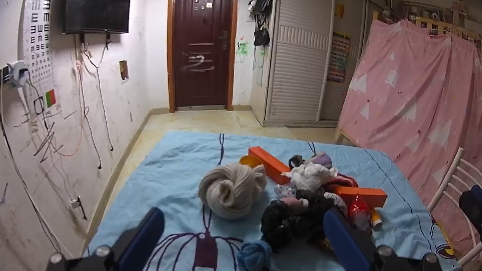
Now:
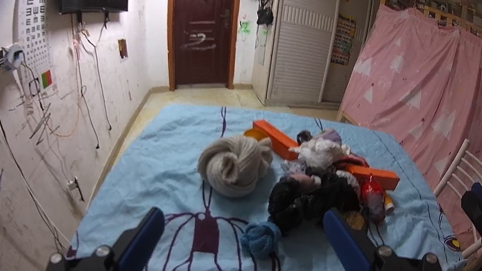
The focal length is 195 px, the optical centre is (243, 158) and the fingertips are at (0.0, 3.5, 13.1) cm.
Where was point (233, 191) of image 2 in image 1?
[230, 214]
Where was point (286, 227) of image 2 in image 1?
[278, 246]
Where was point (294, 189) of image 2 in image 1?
[283, 212]
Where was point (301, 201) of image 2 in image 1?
[289, 222]
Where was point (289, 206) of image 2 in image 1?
[278, 227]
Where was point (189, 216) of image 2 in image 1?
[191, 236]
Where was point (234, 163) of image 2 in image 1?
[230, 190]
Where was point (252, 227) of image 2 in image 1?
[247, 245]
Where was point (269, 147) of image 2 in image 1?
[262, 173]
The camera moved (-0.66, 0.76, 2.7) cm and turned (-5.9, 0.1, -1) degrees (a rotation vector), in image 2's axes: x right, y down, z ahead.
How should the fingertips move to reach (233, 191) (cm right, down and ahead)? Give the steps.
In image 1: (230, 214)
Lens distortion: small
Without the rotation = (230, 214) rotated by (5.9, -0.1, 1) degrees = (229, 193)
Disparity in x = 229 − 233 = -4 px, too small to triangulate
Depth ≈ 20.7 cm
Right of the camera = (x − centre x) × depth / focal length = (233 − 243) × 20.7 / 195 = -1.1 cm
Down from the camera = (y − centre y) × depth / focal length = (191 − 158) × 20.7 / 195 = 3.5 cm
Offset = (right, down, depth) − fingertips = (-1.1, 3.5, 20.7) − (0.0, 3.5, 13.1) = (-1.1, 0.0, 7.6) cm
Between the fingers? no
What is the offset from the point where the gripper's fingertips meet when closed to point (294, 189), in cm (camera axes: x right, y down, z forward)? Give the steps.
In image 1: (283, 212)
Lens distortion: small
Without the rotation = (283, 212) rotated by (5.9, -0.1, 1) degrees = (281, 192)
Disparity in x = 281 − 294 = -13 px
Pixels from centre = 281 − 243 = 38 px
Depth = (focal length × move right − pixels from centre × move ahead) / disparity = (195 × (-0.66) − 38 × 2.7) / (-13) = (-128.7 − 102.6) / (-13) = -231.3 / (-13) = 17.8 cm
Right of the camera ≈ 4.8 cm
Down from the camera ≈ 2.9 cm
Offset = (right, down, depth) − fingertips = (4.8, 2.9, 17.8) − (0.0, 3.5, 13.1) = (4.8, -0.6, 4.7) cm
Between the fingers? no
